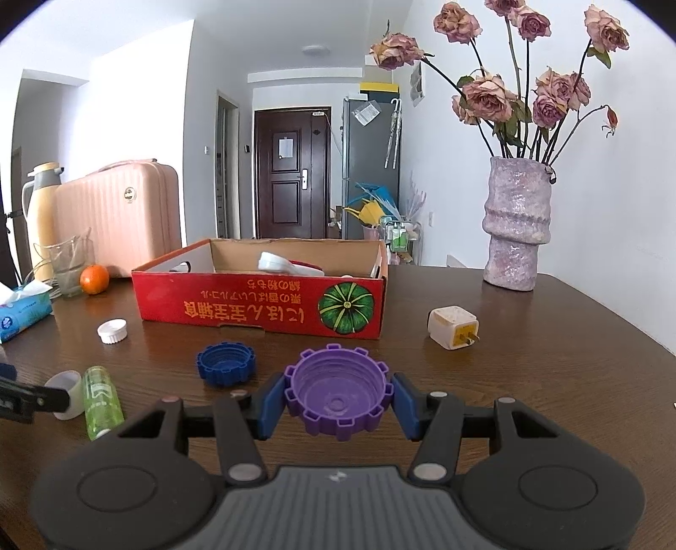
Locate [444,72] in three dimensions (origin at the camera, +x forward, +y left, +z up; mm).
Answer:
(1290, -568, 1266)

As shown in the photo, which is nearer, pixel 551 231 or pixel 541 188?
pixel 541 188

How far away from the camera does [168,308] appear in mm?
357

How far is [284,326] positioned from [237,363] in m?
0.09

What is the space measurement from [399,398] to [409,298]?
14.12 inches

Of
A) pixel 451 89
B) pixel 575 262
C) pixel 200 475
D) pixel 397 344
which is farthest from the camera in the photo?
pixel 451 89

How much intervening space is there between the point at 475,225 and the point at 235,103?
12.033ft

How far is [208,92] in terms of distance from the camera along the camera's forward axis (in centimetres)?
256.2

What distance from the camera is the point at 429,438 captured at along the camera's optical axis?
0.230 ft

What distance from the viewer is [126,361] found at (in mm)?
277

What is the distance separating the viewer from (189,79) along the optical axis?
6.883 feet

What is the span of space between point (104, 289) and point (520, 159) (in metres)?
0.79

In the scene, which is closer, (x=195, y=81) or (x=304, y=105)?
(x=195, y=81)

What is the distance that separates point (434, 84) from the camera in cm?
148.3

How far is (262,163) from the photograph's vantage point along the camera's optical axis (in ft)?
14.22

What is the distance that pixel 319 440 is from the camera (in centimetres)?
20.2

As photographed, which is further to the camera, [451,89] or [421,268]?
[451,89]

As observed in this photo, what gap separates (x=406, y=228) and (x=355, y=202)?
102.6 cm

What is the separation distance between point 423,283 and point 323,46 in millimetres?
3802

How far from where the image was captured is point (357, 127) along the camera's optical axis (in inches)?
104.42

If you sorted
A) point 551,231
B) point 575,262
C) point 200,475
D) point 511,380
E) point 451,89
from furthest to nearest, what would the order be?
1. point 451,89
2. point 551,231
3. point 575,262
4. point 511,380
5. point 200,475

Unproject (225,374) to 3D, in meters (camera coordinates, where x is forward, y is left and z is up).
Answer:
(0.241, 0.093, -0.056)

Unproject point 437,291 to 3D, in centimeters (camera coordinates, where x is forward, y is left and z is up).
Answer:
(49.5, -15.9, 2.3)
